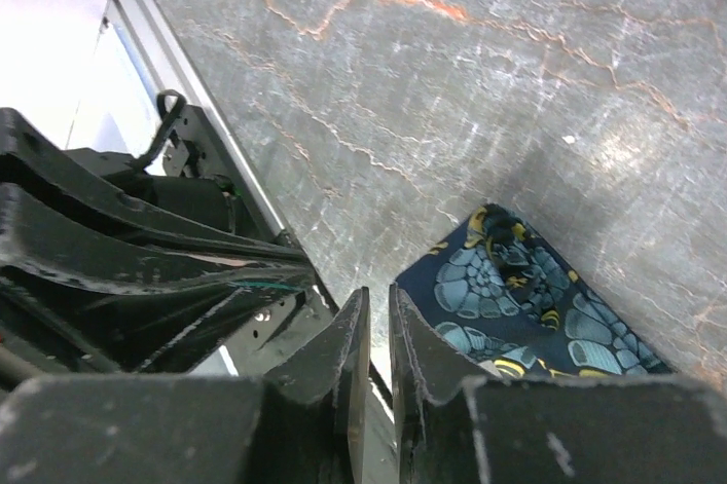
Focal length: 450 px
Question: How far apart sideways are the gripper tips and the patterned cloth near (496, 290), and in what direction (centimetres)?
Answer: Right by 4.1 cm.

Question: Along the approach axis only, how far from the fingertips to the patterned cloth near (496, 290) (centimetres)?
Answer: 0.5 cm.

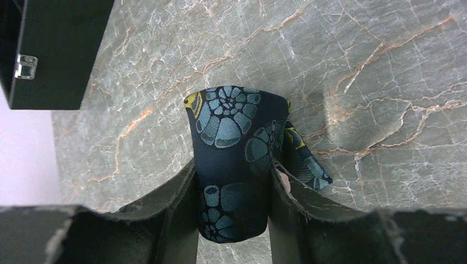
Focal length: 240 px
Question: How far apart sideways are the gripper tips and the patterned cloth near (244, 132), and in what direction (centimetres)?
Answer: Right by 0.5 cm.

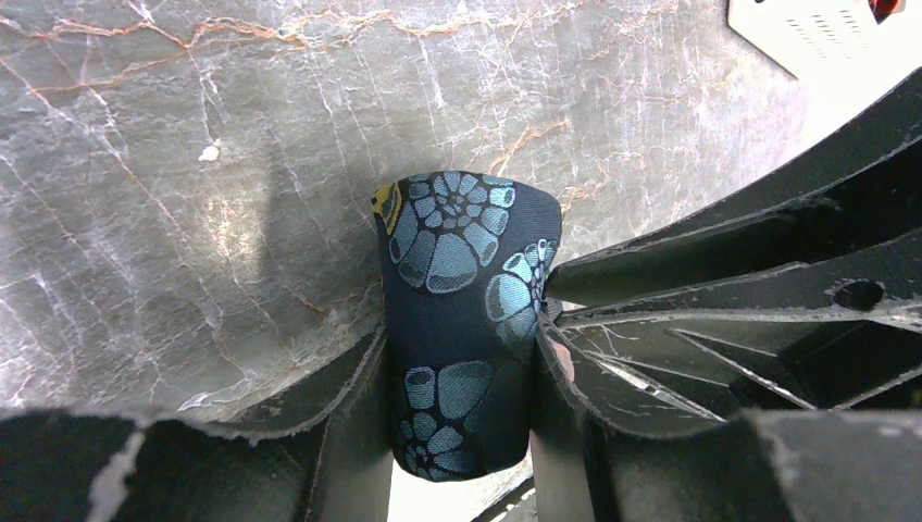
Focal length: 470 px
Question: How far apart sideways are the gripper tips and the patterned cloth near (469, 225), and in what direction (centimetres)?
Answer: Right by 0.2 cm.

